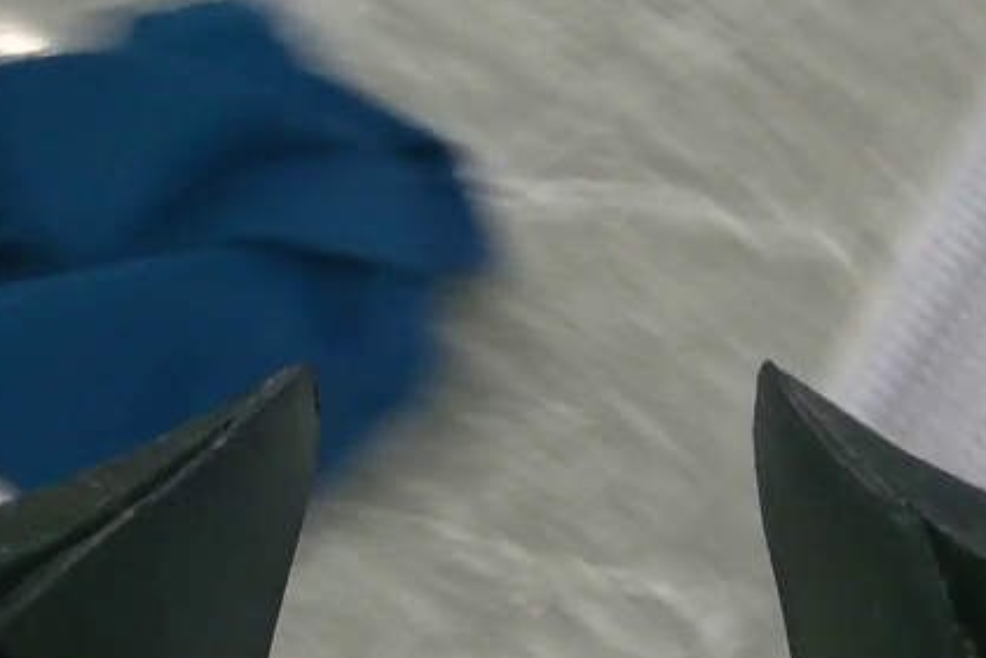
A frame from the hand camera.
<question>If the gripper were to line up with the t-shirt at (151, 284), would it shift left or right? Answer in a sentence.</question>
<answer>Relative to my fingers, the t-shirt at (151, 284) is on my left.</answer>
<question>Still short of the t-shirt at (151, 284) after the jaws advance 1.8 in straight ahead? Reply YES or NO.</question>
<answer>YES</answer>
